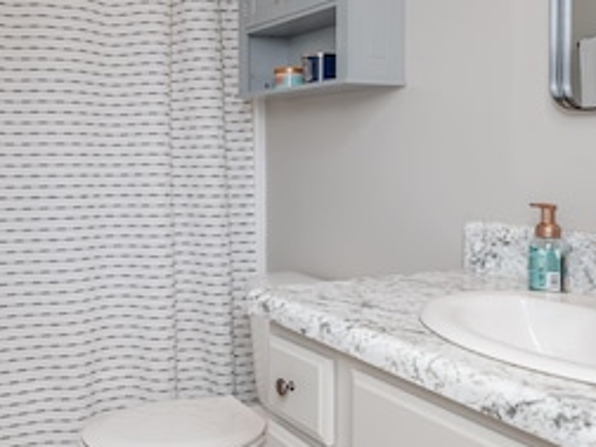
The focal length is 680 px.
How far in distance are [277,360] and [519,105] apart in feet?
2.32

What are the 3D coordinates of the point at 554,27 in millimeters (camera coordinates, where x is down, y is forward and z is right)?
(-374, 1287, 481)

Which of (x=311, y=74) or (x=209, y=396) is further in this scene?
(x=209, y=396)

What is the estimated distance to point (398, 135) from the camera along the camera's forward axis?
1.71 m

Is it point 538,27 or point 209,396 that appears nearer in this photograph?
point 538,27

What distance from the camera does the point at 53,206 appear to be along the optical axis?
201 cm

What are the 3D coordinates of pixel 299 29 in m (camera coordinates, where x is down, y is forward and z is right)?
(-0.59, 2.00, 0.00)

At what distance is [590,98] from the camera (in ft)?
4.11

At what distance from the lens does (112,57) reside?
2.06m

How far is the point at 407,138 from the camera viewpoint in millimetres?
1682

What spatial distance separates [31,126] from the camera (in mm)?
1957

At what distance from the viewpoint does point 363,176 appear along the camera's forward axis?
186 cm

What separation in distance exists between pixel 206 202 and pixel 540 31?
1.21m

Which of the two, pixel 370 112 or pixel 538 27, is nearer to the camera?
pixel 538 27

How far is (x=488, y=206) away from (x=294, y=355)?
0.59 metres

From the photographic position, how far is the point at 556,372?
79 cm

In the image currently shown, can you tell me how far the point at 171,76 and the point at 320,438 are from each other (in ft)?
4.61

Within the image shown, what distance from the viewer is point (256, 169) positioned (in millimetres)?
2324

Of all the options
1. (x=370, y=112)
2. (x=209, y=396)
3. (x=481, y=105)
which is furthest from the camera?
(x=209, y=396)

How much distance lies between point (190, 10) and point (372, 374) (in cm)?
151

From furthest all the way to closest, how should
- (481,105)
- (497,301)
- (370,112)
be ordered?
(370,112) > (481,105) > (497,301)

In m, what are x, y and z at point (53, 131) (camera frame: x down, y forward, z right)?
(-0.28, 1.99, -0.74)

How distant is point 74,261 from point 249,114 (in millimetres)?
749
